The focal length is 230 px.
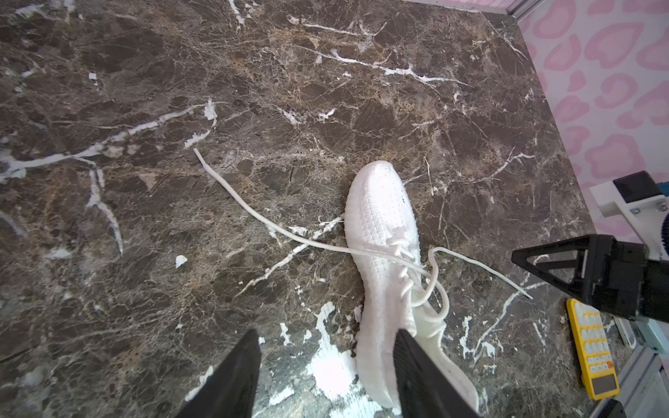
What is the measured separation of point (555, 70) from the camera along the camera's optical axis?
21.23 inches

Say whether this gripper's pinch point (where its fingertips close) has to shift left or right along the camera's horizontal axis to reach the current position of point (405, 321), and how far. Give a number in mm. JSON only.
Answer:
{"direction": "right", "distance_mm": 71}

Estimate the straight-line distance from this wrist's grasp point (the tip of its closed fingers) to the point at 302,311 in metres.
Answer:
0.158

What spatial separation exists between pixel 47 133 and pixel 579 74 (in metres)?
0.870

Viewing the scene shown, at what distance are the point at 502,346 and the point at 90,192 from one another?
51.2cm

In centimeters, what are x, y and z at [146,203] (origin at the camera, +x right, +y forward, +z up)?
(-15.9, 20.9, 0.4)

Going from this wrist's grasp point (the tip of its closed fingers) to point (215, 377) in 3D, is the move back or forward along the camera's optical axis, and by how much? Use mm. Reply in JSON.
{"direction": "back", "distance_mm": 25}

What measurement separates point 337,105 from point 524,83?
462 mm

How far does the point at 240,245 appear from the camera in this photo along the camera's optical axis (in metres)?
0.232

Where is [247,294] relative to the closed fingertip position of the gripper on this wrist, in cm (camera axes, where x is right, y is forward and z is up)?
(-7.4, 13.2, -2.6)

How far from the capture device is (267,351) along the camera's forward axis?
22.4cm

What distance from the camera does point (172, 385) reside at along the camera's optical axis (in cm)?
19.3

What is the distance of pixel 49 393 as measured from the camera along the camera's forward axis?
167 millimetres

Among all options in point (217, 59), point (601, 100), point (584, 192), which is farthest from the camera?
point (584, 192)

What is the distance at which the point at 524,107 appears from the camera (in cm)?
47.7

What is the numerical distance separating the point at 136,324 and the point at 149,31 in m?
0.261

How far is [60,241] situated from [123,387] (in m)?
0.117

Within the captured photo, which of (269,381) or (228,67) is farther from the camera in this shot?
(228,67)

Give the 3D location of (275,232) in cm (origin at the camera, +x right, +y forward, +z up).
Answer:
(-5.3, 24.6, -2.3)

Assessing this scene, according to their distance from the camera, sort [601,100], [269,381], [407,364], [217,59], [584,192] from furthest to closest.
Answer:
[584,192]
[601,100]
[217,59]
[269,381]
[407,364]

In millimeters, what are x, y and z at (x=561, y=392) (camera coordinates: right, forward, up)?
(369, 366, -268)

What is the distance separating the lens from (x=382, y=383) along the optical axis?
8.50 inches

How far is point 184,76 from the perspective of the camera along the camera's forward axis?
24.1 centimetres

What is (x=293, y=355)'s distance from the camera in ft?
0.760

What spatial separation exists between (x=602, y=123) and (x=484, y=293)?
1.582 ft

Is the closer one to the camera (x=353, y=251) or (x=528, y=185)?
(x=353, y=251)
